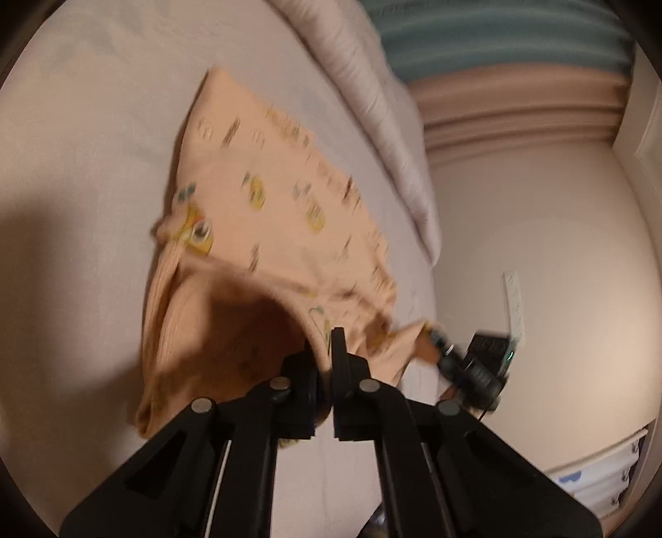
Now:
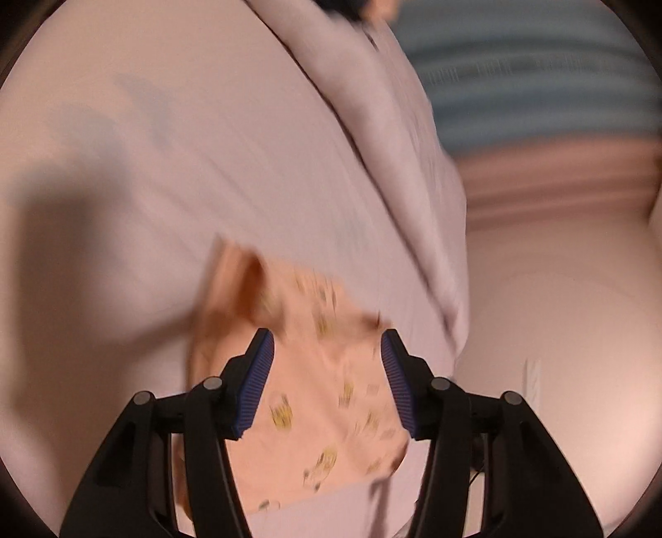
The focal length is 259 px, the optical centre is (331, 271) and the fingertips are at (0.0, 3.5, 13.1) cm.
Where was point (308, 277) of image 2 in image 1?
[282, 115]
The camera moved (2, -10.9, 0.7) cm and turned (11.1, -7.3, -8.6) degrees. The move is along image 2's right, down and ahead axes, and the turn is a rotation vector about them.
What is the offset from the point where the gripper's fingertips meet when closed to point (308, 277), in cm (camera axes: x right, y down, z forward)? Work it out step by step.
Same point in image 1: (282, 115)
Lens distortion: too large to triangulate
Estimated depth ~ 22.7 cm
Right of the camera = (x - centre x) * depth / focal length = (308 - 331) * 22.7 / 259 = -2.0 cm
Down from the camera = (y - centre y) * depth / focal length = (277 - 271) * 22.7 / 259 = 0.5 cm
Offset = (right, down, depth) - fingertips = (-2.0, 0.5, 22.7) - (0.0, 3.5, 13.1) = (-2.0, -3.0, 9.6) cm
If I closed now, would that point be between the fingertips? no
